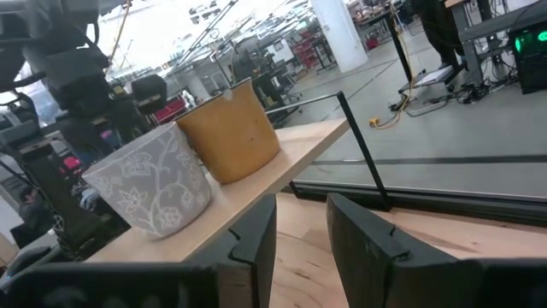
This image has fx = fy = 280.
[request] If I'm looking through this camera, how far away is point x=388, y=157 (cm)? Say it as you would aloud.
[reply] two hundred twenty-two centimetres
[request] Estimate the distance that separates point x=392, y=74 and point x=274, y=157. (Unit: cm) Say it as you would aloud.
[reply] four hundred two centimetres
[request] Need the closer of point x=518, y=228 and point x=341, y=256 to the camera.
[reply] point x=341, y=256
[request] How far off is point x=222, y=250 from whoever took this picture (cm)? Say it as you would aloud.
[reply] six centimetres
[request] Please tell me the depth of point x=500, y=181 as seen from the camera. (Unit: cm) Say it as you would aloud.
[reply] one hundred forty-three centimetres
